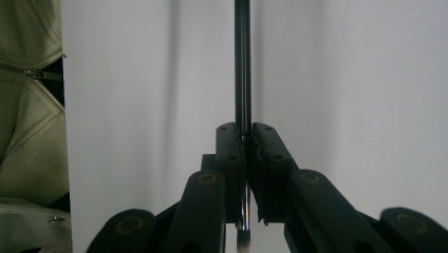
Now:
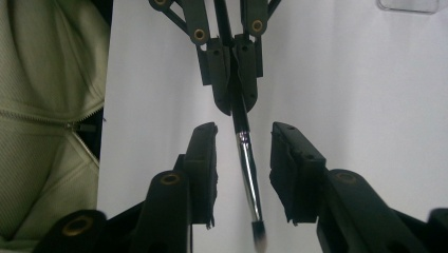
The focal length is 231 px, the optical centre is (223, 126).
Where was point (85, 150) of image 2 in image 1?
[52, 100]
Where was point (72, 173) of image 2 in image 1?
[41, 125]
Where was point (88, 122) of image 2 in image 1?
[52, 70]
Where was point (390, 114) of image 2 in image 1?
[371, 41]
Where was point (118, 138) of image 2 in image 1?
[82, 76]
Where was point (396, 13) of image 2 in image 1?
out of view
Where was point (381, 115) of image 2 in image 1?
[362, 42]
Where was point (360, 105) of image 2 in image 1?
[340, 32]
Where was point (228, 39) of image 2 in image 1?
moved
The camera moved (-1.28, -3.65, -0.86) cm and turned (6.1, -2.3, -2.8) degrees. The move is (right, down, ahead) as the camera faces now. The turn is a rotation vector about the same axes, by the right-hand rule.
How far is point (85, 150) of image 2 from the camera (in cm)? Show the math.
In image 1: (52, 100)
Lens distortion: small
Without the rotation = (52, 100) rotated by (-6.1, 2.3, 2.8) degrees = (68, 117)
Shift in y = 117 - 150 = -33 px
Pixels from centre = 117 - 126 = -9 px
Depth = (focal length * move down - pixels from centre * move ahead) / shift = (231 * (-3.65) - (-9) * (-0.86)) / (-33) = (-843.15 - 7.74) / (-33) = -850.89 / (-33) = 25.8 cm
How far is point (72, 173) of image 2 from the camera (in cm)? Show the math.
In image 1: (41, 125)
Lens distortion: small
Without the rotation = (41, 125) rotated by (-6.1, 2.3, 2.8) degrees = (55, 141)
Shift in y = 141 - 173 = -32 px
Pixels from centre = 141 - 126 = 15 px
Depth = (focal length * move down - pixels from centre * move ahead) / shift = (231 * (-3.65) - 15 * (-0.86)) / (-32) = (-843.15 - (-12.9)) / (-32) = -830.25 / (-32) = 25.9 cm
